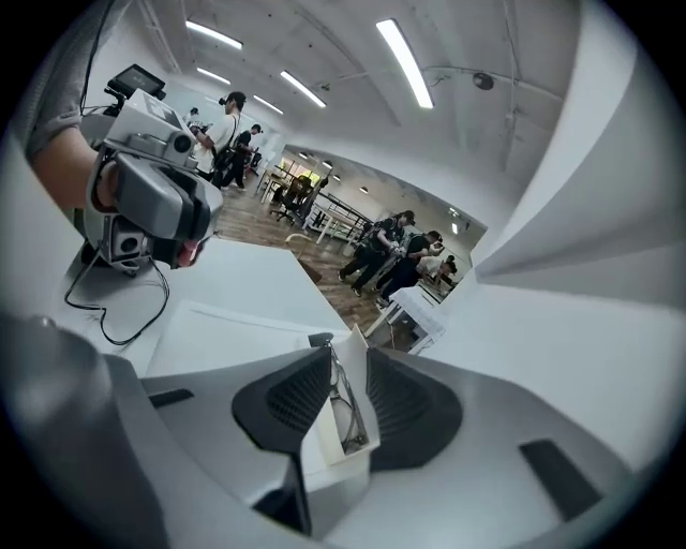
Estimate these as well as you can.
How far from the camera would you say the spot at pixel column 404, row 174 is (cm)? 265.9 cm
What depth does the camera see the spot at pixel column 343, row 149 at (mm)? 3436 mm
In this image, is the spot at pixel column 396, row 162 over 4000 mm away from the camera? no
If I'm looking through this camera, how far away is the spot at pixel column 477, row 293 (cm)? 140.4 cm
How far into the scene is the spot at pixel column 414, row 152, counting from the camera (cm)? 250.5 cm
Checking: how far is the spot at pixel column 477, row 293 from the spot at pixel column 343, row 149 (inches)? 161.0 in
